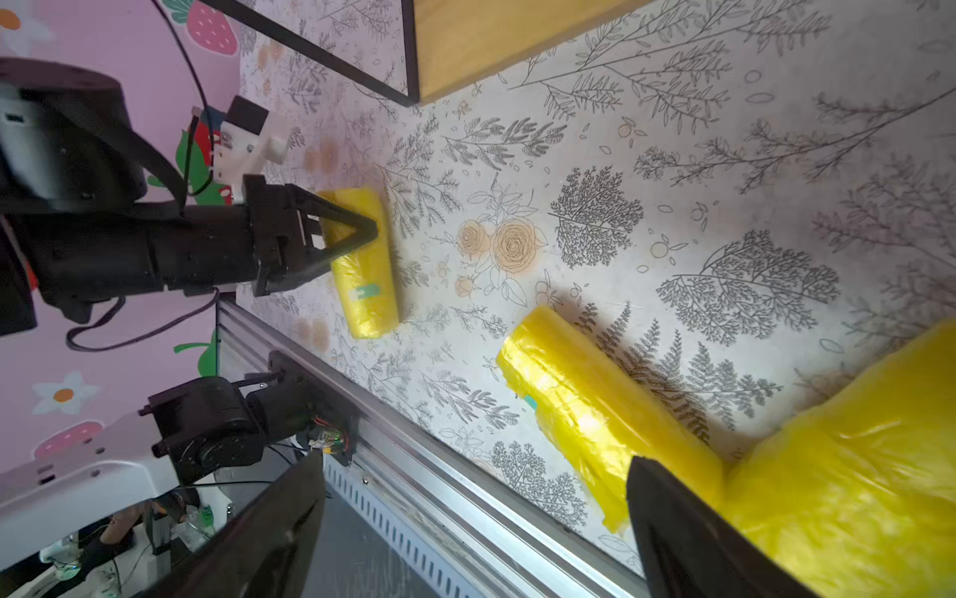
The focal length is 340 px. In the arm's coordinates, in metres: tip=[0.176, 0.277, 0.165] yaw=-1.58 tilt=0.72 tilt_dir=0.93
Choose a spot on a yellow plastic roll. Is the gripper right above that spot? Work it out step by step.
Yellow plastic roll: at (605, 422)
Going straight down, the gripper lands at: (595, 376)
Error right in the picture ≈ 0.008 m
Error up in the picture ≈ -0.021 m
Picture right, in the arm's axes = (cos(yaw), sin(yaw)) = (cos(-1.58), sin(-1.58)) = (-0.009, -1.000)
Picture up, in the arm's axes = (-sin(yaw), cos(yaw)) = (1.000, -0.009)
Move = error right * picture right + error up * picture up = 0.008 * (-0.009, -1.000) + (-0.021) * (1.000, -0.009) = (-0.021, -0.008) m
Target = tip + move = (0.176, 0.277) + (-0.021, -0.008) = (0.155, 0.269) m
Length of the move = sqrt((-0.021)^2 + (-0.008)^2) = 0.022 m
Lined up (within 0.02 m)? 0.022 >= 0.02, so no
